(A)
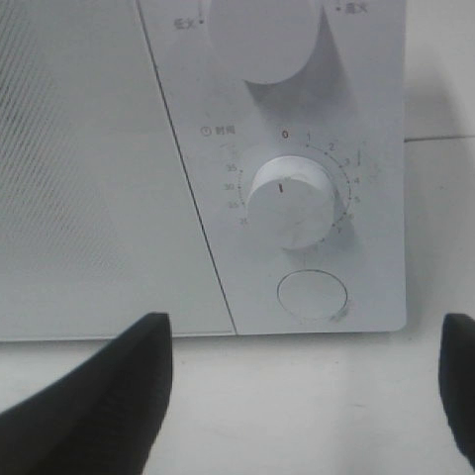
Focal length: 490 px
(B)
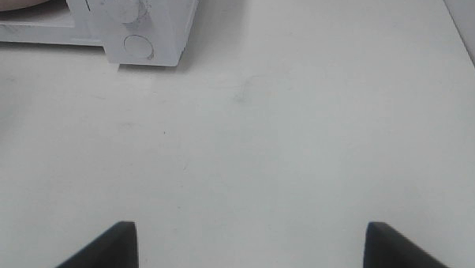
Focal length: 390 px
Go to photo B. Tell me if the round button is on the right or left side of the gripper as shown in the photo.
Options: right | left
left
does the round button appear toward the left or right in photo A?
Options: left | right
right
